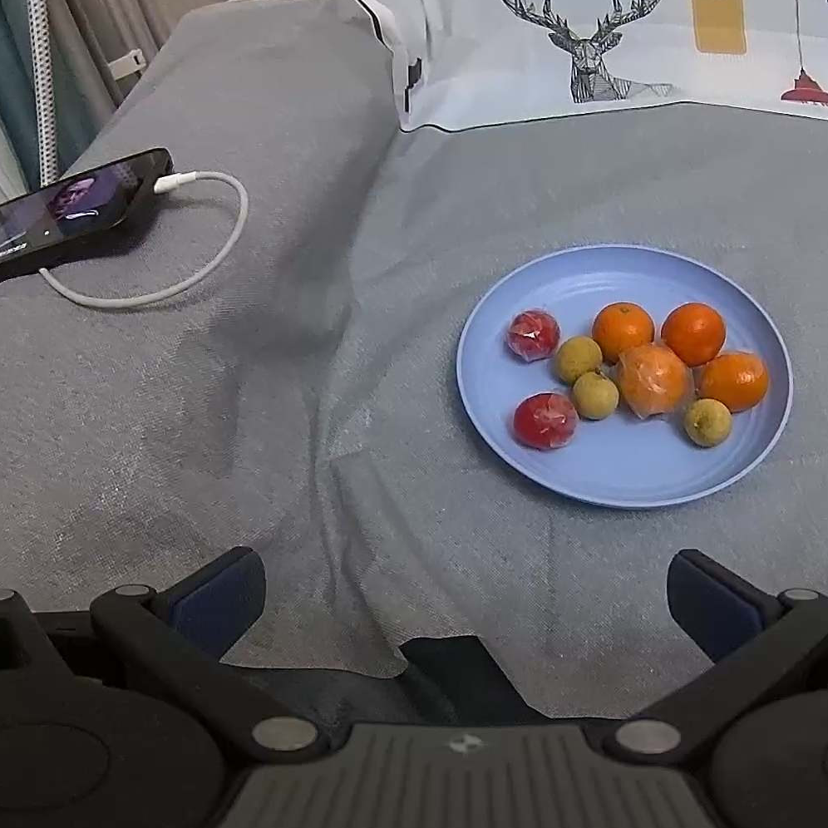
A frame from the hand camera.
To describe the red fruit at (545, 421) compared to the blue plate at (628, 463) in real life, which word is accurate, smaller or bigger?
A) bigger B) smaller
B) smaller
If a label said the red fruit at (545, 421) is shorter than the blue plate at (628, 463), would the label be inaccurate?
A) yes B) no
B) no
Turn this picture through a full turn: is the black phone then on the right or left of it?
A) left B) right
A) left
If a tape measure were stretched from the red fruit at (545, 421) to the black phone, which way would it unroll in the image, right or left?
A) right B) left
B) left
